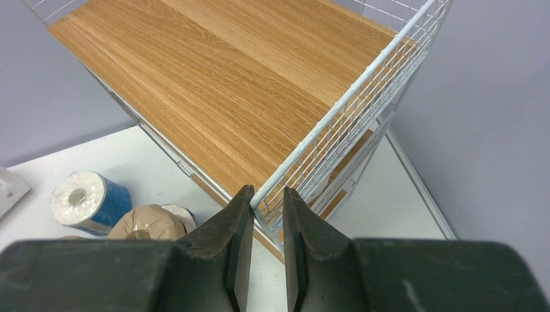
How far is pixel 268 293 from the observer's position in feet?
1.74

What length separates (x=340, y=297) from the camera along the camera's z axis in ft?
0.12

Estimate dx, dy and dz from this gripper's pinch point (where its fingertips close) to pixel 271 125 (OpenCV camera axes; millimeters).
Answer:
(2, -41, 63)

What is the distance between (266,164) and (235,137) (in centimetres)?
3.3

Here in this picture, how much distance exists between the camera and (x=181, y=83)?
9.33 inches

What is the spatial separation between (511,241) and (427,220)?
13.6 cm

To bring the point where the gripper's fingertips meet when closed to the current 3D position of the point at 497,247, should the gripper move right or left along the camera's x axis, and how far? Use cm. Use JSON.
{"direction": "right", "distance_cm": 3.0}

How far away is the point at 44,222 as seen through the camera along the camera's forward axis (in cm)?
63.3

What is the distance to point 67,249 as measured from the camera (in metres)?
0.03

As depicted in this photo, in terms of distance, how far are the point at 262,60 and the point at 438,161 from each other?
18.39 inches

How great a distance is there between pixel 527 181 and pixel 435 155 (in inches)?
7.17

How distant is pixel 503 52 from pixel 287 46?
30.3 cm

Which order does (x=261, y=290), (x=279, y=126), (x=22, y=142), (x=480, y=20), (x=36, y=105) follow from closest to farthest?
1. (x=279, y=126)
2. (x=480, y=20)
3. (x=261, y=290)
4. (x=36, y=105)
5. (x=22, y=142)

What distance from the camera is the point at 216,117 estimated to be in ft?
0.72

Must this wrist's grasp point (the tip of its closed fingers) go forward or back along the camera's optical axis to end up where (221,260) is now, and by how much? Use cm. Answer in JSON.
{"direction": "back", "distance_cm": 10.0}

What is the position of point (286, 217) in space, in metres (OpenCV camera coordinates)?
(0.006, 0.024, 0.111)

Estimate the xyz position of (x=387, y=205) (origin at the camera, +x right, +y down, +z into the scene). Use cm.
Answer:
(23.6, 10.3, 57.7)

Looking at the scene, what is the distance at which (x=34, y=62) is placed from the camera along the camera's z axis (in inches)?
20.11

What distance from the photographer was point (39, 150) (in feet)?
2.30

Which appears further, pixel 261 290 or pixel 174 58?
pixel 261 290

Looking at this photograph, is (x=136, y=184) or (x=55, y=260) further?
(x=136, y=184)

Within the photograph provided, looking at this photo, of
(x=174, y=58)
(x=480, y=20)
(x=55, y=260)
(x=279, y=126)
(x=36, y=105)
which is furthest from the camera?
(x=36, y=105)

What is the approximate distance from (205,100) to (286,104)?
0.217ft

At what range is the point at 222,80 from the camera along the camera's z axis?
23.4 centimetres

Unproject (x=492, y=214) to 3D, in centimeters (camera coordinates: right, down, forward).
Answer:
(36.4, 9.8, 46.0)

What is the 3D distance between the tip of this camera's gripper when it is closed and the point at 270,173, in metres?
0.05

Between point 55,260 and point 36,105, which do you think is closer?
point 55,260
